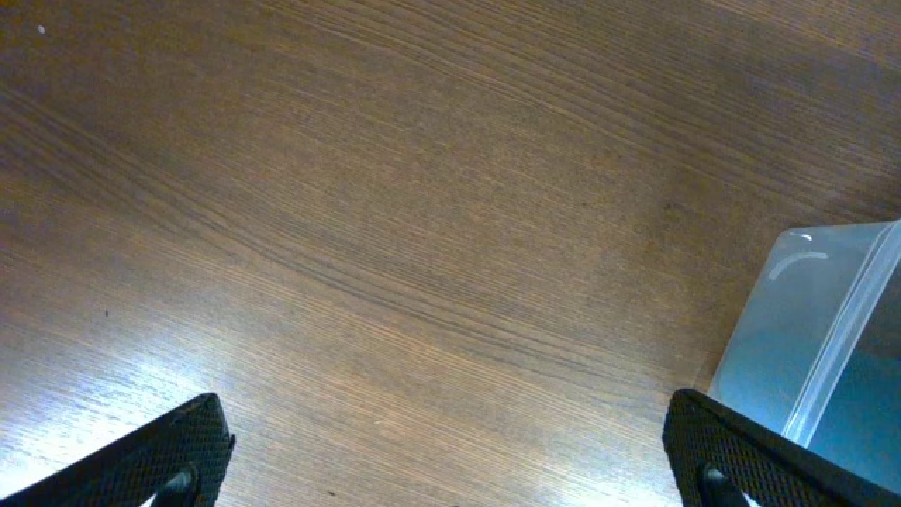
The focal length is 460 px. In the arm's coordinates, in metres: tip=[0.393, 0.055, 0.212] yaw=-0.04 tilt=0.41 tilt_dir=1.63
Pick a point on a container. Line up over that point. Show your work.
Container: pixel (808, 372)
Where the gripper would land: (462, 289)
Error right in the picture ≈ 0.162 m
Error up in the picture ≈ -0.024 m
Picture right, in the arm's axes = (cos(yaw), sin(yaw)) = (cos(-0.04), sin(-0.04)) = (0.999, -0.040)
Picture up, in the arm's axes = (-sin(yaw), cos(yaw)) = (0.040, 0.999)
Move = error right × picture right + error up × picture up = 0.162 × (0.999, -0.040) + (-0.024) × (0.040, 0.999) = (0.161, -0.030) m
New position = tip + move = (0.393, 0.055) + (0.161, -0.030) = (0.554, 0.025) m
Length of the move = √(0.161² + (-0.030)²) = 0.164 m
Already lined up (within 0.02 m)? 0.164 ≥ 0.02, so no
